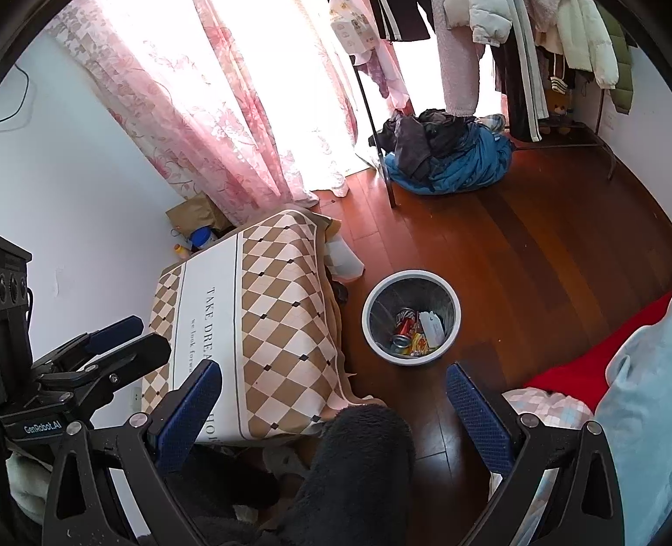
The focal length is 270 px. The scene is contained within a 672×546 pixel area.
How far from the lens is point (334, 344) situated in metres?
0.628

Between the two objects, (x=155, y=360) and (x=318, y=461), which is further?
(x=318, y=461)

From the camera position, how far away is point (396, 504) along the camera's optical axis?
0.855 feet

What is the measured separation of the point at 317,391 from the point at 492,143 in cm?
113.6

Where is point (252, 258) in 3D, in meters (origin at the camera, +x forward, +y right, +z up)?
(0.690, -0.221, 0.039)

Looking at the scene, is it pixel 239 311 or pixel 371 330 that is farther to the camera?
pixel 371 330

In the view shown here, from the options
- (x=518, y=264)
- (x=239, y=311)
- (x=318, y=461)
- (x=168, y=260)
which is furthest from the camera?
(x=168, y=260)

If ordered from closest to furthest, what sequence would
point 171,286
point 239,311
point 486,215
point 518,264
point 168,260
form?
1. point 239,311
2. point 171,286
3. point 518,264
4. point 486,215
5. point 168,260

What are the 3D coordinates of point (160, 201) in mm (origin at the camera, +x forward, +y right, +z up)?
(1294, -1025, 435)

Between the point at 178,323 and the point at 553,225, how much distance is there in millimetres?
1451

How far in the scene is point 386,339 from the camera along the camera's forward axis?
30.86 inches

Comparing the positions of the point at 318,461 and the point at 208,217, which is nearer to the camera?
the point at 318,461

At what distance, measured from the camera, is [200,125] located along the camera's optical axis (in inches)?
35.80

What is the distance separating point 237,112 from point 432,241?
1021 millimetres

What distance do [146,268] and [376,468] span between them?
1328mm

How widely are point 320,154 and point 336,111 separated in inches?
8.94

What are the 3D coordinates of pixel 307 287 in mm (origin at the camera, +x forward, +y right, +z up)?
(608, -66, -32)

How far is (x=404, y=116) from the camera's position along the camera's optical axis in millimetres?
1053

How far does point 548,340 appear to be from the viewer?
675mm

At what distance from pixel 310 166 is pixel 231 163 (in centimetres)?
38.9

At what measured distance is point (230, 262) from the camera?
0.719 meters

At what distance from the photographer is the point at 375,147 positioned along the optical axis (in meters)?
1.190

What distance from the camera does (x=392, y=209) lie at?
121.3 cm
